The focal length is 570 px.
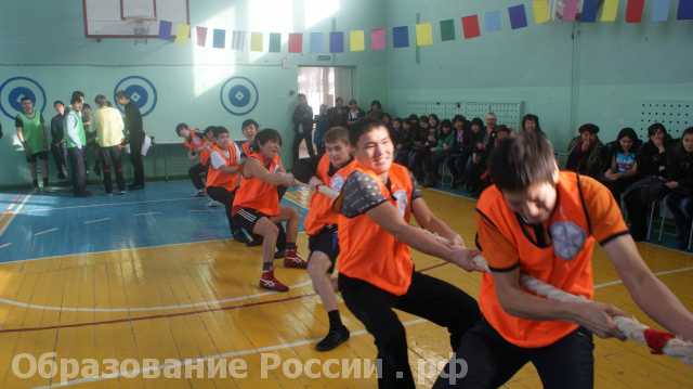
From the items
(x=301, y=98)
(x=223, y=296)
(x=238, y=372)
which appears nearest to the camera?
(x=238, y=372)

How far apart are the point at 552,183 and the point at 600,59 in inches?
281

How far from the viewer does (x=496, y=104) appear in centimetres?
973

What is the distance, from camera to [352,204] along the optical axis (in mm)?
2346

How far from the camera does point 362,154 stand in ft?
8.33

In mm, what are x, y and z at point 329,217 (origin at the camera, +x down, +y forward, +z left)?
(149, 3715, 110)

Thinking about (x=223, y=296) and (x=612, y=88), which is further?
(x=612, y=88)

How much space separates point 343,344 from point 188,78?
9.01 meters

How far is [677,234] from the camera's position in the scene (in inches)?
243

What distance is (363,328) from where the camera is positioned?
3770 mm

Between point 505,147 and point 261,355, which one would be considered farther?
point 261,355

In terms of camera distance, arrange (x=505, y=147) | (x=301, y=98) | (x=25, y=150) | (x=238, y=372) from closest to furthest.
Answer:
(x=505, y=147)
(x=238, y=372)
(x=25, y=150)
(x=301, y=98)

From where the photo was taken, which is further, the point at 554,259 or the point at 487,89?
the point at 487,89

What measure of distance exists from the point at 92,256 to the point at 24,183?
5978 mm

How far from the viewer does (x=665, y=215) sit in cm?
593

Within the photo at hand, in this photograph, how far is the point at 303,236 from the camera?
6.46 meters

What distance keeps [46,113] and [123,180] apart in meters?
2.05

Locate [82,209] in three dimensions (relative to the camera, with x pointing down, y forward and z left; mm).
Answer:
(220, 8227, 3820)

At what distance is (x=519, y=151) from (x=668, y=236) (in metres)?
5.54

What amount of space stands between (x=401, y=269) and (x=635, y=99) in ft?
20.5

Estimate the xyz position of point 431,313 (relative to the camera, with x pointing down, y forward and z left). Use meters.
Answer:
(0.51, 2.42, -0.36)

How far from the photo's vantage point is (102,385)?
3.06m

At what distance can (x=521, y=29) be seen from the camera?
9.12m
